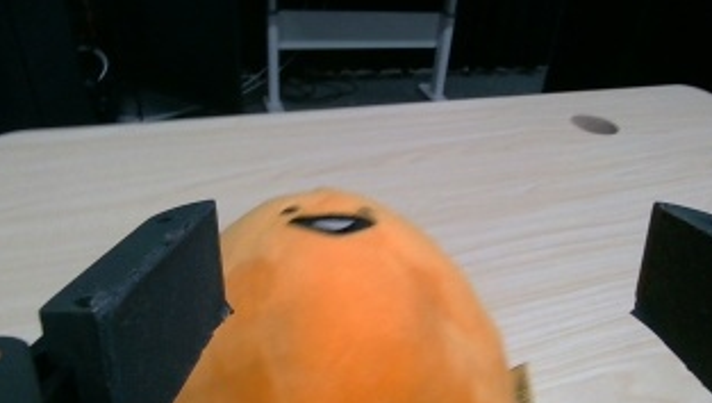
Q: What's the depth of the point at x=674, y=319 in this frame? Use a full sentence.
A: From where the picture was taken, the point at x=674, y=319 is about 8.5 cm away.
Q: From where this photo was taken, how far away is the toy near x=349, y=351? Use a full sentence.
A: The camera is separated from the toy near x=349, y=351 by 12.8 cm.
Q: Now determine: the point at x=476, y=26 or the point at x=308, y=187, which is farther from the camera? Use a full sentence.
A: Between the point at x=308, y=187 and the point at x=476, y=26, the one that lies farther from the camera is the point at x=476, y=26.
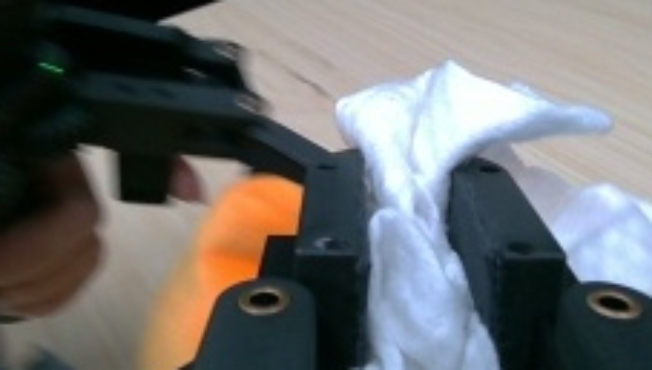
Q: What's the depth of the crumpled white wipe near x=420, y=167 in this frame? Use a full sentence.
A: From where the picture was taken, the crumpled white wipe near x=420, y=167 is about 9.6 cm away.
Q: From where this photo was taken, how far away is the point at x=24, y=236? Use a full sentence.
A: The camera is separated from the point at x=24, y=236 by 18.3 cm.
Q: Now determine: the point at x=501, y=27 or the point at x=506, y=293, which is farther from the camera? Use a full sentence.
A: Between the point at x=506, y=293 and the point at x=501, y=27, the one that lies farther from the camera is the point at x=501, y=27.
